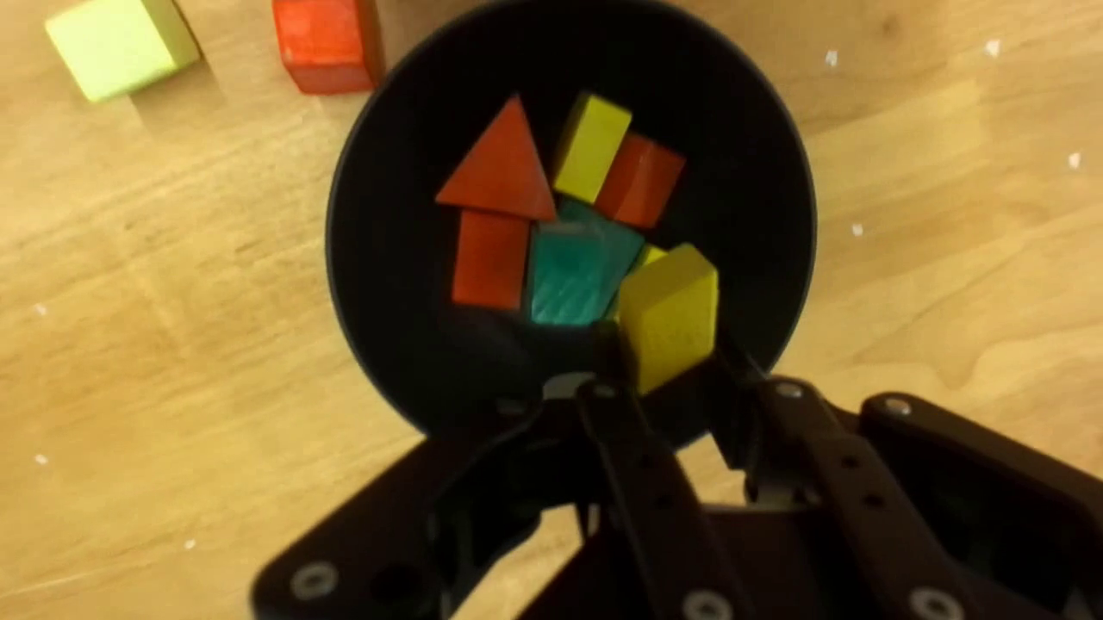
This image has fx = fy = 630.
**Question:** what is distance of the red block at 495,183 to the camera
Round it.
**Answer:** 23 cm.

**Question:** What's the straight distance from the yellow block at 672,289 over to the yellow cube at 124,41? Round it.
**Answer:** 21 cm.

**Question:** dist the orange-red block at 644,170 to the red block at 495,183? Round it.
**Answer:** 6 cm.

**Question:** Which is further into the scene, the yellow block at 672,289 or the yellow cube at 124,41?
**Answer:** The yellow cube.

